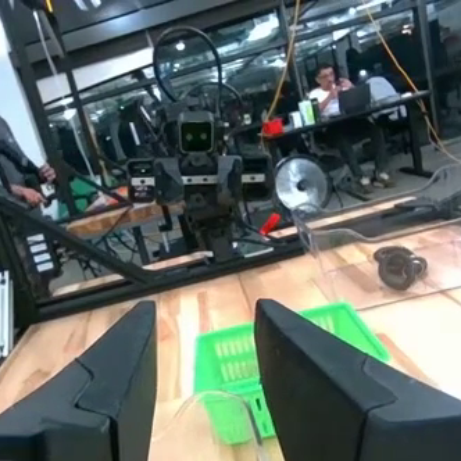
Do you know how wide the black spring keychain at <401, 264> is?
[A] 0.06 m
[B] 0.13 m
A
